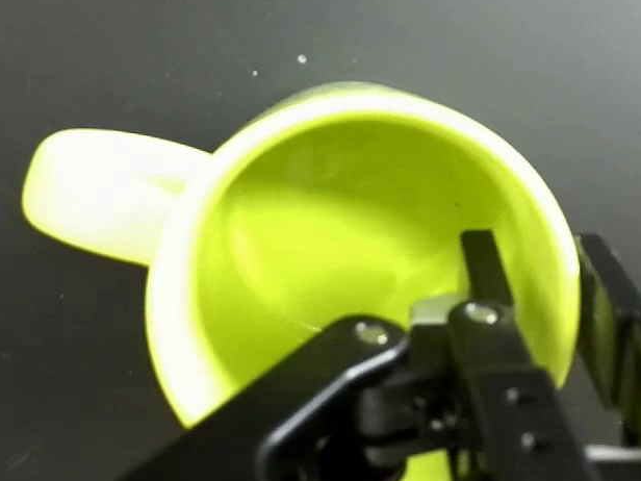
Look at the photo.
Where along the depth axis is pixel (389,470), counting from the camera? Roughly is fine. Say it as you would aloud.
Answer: one hundred twenty-three millimetres
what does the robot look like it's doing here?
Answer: It seems to be grasping a mug by its rim, with one finger inside and one outside.
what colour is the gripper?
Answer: Mostly black
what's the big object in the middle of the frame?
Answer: A mug
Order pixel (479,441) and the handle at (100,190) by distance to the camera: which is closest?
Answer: pixel (479,441)
